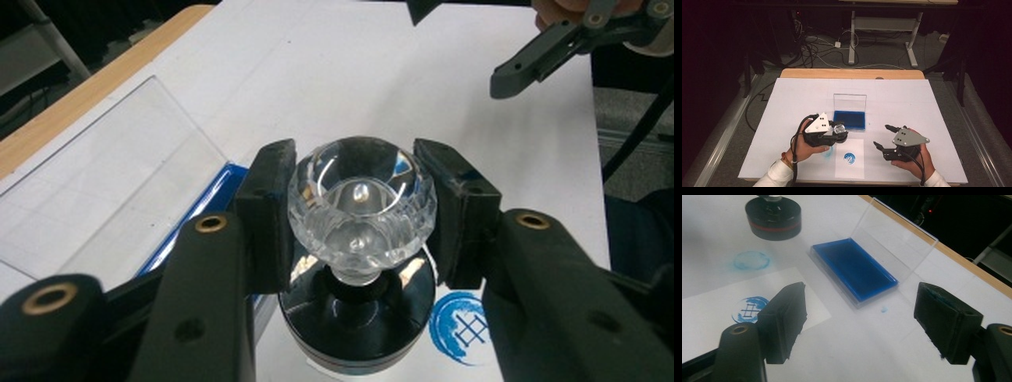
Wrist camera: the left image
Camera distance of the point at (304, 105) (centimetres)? I'd say 35 centimetres.
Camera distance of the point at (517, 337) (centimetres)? I'd say 7 centimetres.
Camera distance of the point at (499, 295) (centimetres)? I'd say 7 centimetres.
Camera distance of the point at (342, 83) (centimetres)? I'd say 37 centimetres.
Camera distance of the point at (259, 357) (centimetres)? I'd say 20 centimetres.
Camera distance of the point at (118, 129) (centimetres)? I'd say 22 centimetres.
